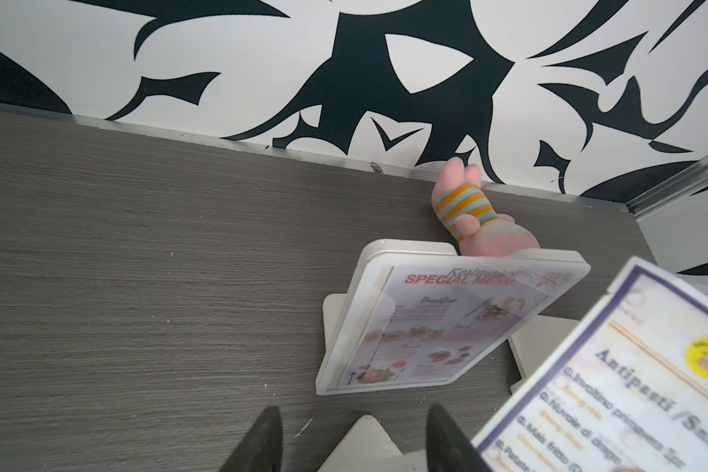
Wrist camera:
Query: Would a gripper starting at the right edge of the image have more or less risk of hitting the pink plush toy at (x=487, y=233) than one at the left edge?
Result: more
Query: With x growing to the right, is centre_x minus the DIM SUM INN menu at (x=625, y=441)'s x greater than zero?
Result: no
